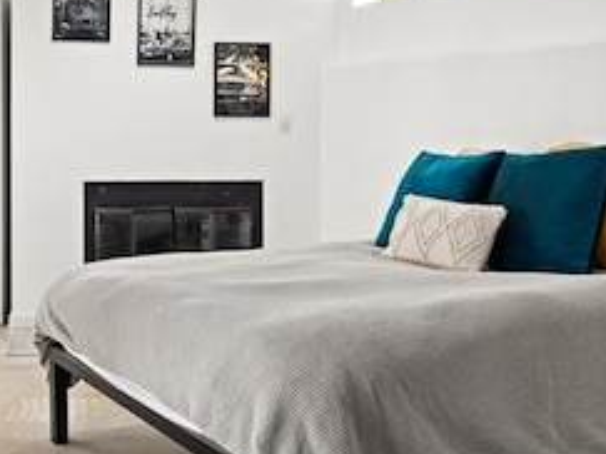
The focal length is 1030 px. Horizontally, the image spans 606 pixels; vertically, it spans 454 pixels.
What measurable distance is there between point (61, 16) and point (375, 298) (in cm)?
361

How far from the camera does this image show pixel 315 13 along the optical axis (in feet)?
20.4

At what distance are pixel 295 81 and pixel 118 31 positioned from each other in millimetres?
1111

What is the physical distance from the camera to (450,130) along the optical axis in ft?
16.9

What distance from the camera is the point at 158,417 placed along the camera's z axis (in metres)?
3.01

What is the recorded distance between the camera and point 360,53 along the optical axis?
19.7 feet

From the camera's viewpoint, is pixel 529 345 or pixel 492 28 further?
pixel 492 28

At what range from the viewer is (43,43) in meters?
5.87

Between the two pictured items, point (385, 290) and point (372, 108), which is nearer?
point (385, 290)

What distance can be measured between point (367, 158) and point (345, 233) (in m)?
0.51

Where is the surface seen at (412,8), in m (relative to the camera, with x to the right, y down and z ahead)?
(0.58, -1.17, 5.55)

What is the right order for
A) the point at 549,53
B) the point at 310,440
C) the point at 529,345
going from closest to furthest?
the point at 310,440 → the point at 529,345 → the point at 549,53

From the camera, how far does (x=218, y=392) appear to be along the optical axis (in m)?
2.63

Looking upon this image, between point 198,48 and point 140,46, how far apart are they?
35cm

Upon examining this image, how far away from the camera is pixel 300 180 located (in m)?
6.30

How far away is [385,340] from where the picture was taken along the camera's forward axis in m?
2.62

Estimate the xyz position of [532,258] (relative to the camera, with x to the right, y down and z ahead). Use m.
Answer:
(0.79, 0.10, 3.74)

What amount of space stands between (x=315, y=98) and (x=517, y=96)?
1.75 meters

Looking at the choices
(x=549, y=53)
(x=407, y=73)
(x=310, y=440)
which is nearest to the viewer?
(x=310, y=440)

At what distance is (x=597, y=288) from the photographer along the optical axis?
10.3 ft

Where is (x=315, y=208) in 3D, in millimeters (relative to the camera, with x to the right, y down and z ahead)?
(68, -118, 6323)

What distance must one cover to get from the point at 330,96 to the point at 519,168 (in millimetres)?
2246

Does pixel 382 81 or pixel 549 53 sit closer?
pixel 549 53
